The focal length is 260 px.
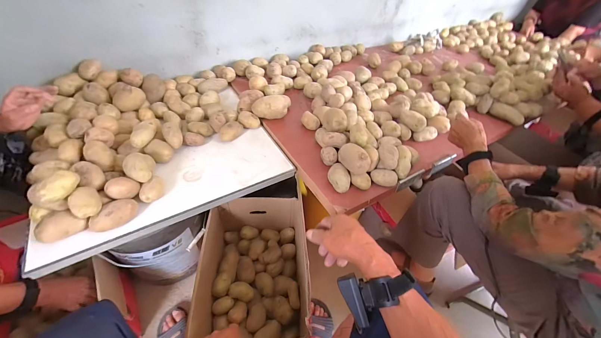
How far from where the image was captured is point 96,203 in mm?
518

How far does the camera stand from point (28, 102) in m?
0.565

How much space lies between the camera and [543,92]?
3.162 ft

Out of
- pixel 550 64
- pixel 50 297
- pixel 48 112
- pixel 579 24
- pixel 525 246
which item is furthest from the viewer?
pixel 579 24

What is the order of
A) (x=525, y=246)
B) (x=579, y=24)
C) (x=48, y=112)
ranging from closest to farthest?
(x=525, y=246), (x=48, y=112), (x=579, y=24)

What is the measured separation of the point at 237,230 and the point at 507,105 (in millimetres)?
1078

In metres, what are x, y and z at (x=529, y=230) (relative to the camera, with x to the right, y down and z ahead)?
(0.422, 0.114, 0.473)

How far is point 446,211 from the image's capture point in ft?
1.992

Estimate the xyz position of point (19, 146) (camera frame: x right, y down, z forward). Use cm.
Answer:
(-66.9, -5.3, 61.3)

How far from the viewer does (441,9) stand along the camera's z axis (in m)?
1.426

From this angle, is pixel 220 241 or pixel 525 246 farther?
pixel 220 241

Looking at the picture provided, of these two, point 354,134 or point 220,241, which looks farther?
point 220,241

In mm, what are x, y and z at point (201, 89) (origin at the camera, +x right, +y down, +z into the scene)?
(-353, -283, 912)

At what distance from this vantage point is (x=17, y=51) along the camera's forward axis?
0.657 meters

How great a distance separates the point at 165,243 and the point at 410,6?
4.897 ft

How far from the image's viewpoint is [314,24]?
1088 mm

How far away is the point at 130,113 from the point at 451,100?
1087 mm

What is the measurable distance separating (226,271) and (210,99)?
549mm

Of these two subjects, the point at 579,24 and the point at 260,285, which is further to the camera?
the point at 579,24

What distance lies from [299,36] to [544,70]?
3.375 feet

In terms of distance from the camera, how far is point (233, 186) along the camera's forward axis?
0.653m

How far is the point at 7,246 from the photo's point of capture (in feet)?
2.315

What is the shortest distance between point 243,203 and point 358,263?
54.9cm
